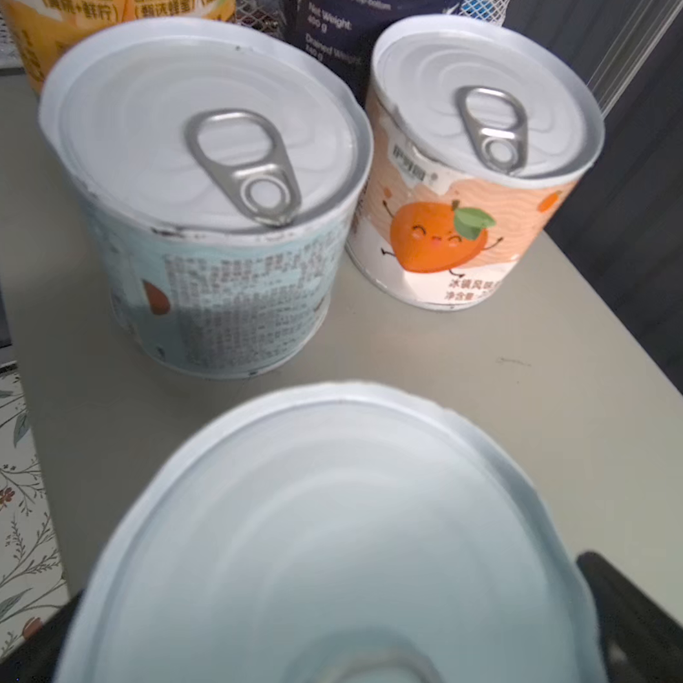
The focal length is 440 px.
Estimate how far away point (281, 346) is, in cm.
13.5
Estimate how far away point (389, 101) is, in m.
0.122
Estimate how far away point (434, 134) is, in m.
0.123
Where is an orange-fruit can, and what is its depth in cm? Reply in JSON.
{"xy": [474, 164], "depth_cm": 11.6}
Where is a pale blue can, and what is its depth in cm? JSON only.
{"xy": [205, 209], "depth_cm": 9.2}
